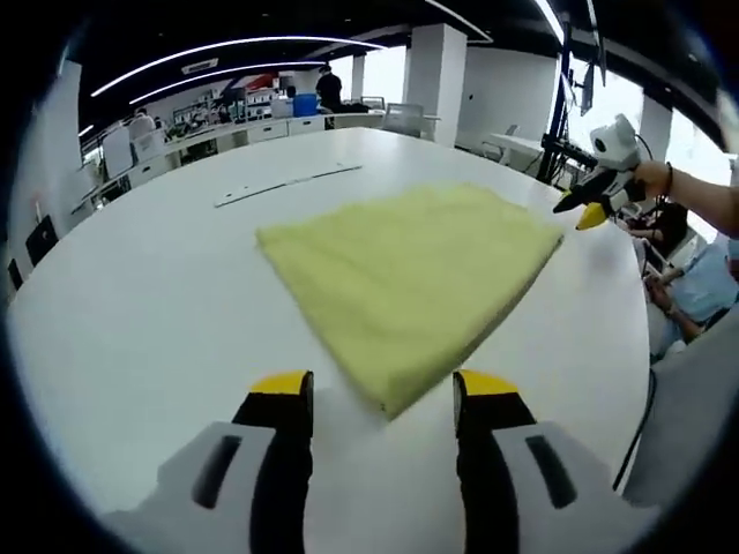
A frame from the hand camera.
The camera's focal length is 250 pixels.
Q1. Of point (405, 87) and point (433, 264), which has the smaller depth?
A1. point (433, 264)

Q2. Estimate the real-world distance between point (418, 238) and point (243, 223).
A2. 21.9cm

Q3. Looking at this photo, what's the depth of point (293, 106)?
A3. 205.7cm

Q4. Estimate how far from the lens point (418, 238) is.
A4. 25.3cm

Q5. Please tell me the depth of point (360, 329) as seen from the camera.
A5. 16.1cm

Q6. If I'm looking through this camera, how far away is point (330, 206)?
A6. 31.3cm

